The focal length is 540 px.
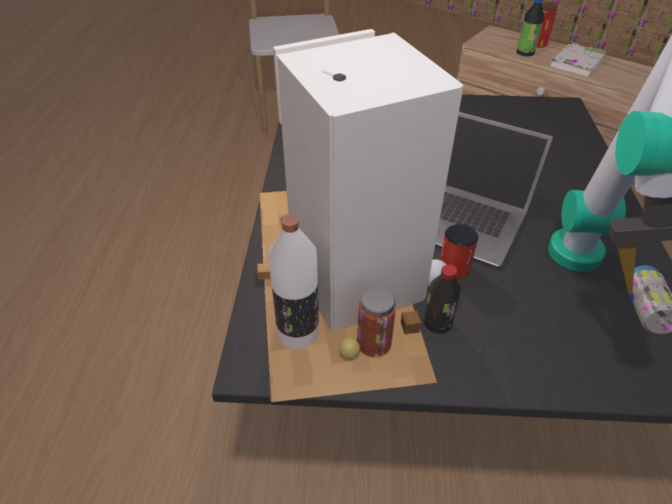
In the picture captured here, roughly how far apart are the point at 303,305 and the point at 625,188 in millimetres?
697

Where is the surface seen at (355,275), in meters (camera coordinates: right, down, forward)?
(0.038, 0.046, 1.048)

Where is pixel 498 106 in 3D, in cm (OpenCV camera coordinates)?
(55.1, -49.4, 183.6)

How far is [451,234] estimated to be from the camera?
120.1 cm

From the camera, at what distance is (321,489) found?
1521 mm

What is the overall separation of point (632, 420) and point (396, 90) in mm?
757

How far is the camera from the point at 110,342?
6.183 feet

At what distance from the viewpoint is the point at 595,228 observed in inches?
47.07

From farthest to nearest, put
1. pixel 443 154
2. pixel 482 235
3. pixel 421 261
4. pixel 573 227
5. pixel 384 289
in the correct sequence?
pixel 482 235, pixel 573 227, pixel 421 261, pixel 384 289, pixel 443 154

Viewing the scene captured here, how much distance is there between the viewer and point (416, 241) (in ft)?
3.475

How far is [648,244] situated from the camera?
4.398ft

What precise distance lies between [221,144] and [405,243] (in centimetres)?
196.5

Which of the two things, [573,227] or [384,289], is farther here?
[573,227]

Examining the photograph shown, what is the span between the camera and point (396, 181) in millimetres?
927

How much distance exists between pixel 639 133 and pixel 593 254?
1.769ft

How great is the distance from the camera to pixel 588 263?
124.9 cm

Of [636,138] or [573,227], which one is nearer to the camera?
[636,138]

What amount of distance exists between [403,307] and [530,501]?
29.70 inches

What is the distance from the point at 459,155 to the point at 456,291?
50.4 centimetres

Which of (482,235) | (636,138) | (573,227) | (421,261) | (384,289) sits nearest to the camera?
(636,138)

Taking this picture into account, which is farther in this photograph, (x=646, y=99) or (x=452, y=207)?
(x=452, y=207)

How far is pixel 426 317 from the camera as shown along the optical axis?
1137mm

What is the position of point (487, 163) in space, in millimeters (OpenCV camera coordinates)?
(394, -230, 1406)
